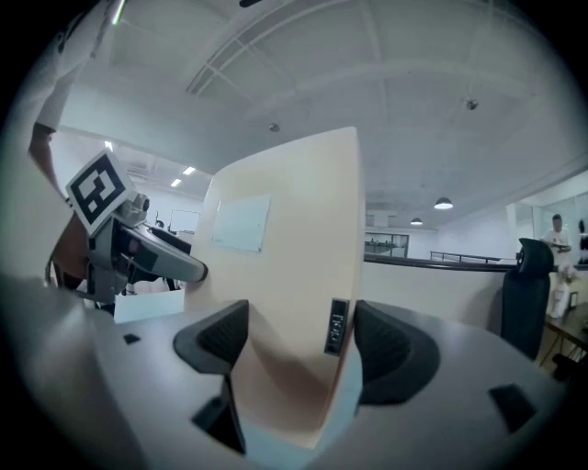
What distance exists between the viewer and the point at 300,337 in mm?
77

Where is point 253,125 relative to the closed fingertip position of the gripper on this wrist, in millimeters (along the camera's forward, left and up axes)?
(2418, 1009, 2420)

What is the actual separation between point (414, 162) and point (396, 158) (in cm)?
58.0

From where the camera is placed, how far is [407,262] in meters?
0.529

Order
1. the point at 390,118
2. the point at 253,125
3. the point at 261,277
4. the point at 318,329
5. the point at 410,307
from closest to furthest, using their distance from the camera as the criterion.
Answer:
the point at 318,329, the point at 261,277, the point at 410,307, the point at 390,118, the point at 253,125

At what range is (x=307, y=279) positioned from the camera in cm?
8.7

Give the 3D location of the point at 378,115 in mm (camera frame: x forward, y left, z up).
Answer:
(2000, -1552, 2301)

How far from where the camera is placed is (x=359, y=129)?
2.498m

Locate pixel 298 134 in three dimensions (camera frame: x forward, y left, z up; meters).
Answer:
(2.819, 0.021, 2.272)

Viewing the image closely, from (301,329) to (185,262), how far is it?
5.21 inches

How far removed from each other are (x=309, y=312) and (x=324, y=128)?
350.2cm

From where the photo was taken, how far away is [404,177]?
3.727 m

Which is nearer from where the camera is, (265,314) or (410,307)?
(265,314)

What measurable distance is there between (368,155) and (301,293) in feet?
13.989

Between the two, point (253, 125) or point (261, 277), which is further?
point (253, 125)

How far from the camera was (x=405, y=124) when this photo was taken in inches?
78.04

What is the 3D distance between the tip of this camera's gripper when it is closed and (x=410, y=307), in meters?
0.714

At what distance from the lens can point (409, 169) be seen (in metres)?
3.288

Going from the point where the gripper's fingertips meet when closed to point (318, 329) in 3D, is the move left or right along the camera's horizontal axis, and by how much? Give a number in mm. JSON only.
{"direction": "right", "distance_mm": 19}

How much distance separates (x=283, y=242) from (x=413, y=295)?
718 millimetres

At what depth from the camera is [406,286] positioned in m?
0.510

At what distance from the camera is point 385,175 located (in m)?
3.935

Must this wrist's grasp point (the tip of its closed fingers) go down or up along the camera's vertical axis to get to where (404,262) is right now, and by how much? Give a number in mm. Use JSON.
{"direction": "down", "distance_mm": 87}

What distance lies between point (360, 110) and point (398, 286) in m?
3.075

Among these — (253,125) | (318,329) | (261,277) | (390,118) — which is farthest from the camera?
(253,125)

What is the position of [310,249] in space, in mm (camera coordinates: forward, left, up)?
(92, -8, -12)
